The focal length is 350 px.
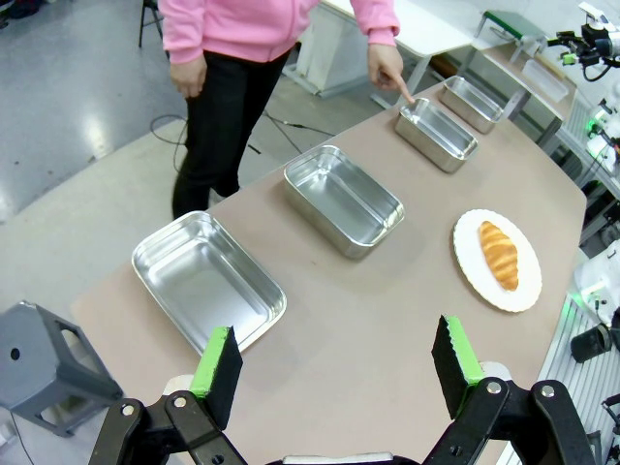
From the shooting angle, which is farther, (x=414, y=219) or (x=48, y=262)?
(x=48, y=262)

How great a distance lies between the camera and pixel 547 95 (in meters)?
1.33

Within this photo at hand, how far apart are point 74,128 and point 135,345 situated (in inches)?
74.29

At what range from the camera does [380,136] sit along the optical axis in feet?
2.39

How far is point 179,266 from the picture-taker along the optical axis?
18.20 inches

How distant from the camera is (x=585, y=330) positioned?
77.0 centimetres

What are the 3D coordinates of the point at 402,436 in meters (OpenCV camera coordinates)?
(0.125, 0.268, 0.411)

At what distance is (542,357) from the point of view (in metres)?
0.53

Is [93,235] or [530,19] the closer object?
[93,235]

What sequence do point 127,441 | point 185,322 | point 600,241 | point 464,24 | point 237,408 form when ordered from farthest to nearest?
point 600,241 → point 464,24 → point 185,322 → point 237,408 → point 127,441

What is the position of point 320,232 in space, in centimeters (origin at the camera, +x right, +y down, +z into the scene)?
(1.6, -0.7, 54.7)

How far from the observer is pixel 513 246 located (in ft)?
1.94

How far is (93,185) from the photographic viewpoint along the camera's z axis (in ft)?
4.97

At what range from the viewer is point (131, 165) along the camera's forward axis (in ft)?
5.35

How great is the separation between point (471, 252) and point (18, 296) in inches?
66.29

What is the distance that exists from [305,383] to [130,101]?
6.859ft

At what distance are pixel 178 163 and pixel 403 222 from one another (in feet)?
4.68

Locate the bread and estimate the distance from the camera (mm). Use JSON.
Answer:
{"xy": [501, 255], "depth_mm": 586}
